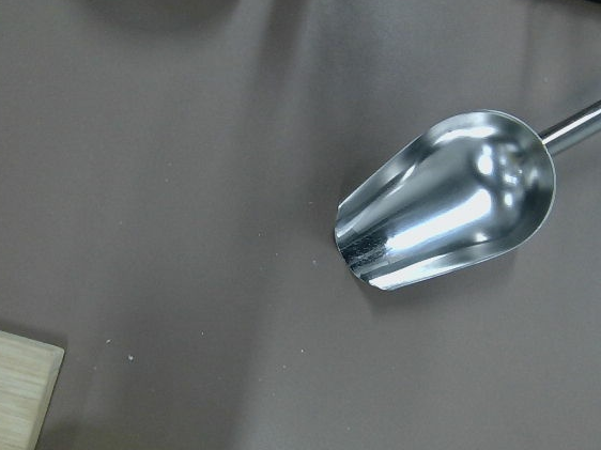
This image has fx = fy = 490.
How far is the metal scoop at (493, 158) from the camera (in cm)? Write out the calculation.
Physical size ≈ 9.3 cm
Edge pixels: (477, 111), (523, 243)
Apparent size = √((523 − 477)² + (243 − 111)²) = 140 px
Distance from the camera = focal length × physical size ÷ apparent size = 490 × 9.3 ÷ 140 = 32.5 cm
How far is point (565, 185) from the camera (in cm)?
36.7
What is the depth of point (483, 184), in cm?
34.1
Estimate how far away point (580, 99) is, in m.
0.376
